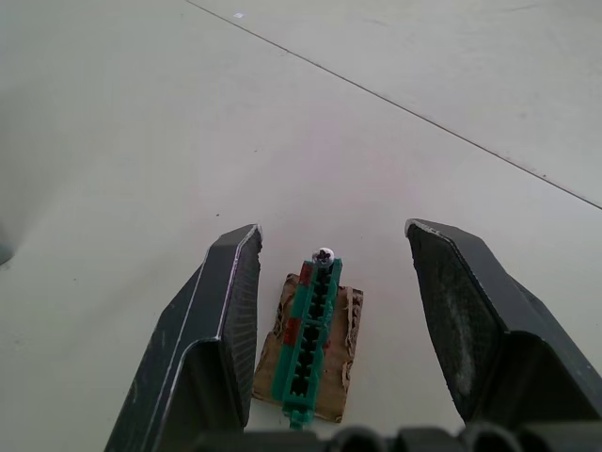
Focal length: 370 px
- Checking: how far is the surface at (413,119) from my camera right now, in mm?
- about 181 millimeters
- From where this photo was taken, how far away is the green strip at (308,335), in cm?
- about 11.0 centimeters
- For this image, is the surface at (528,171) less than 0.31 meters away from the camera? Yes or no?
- yes
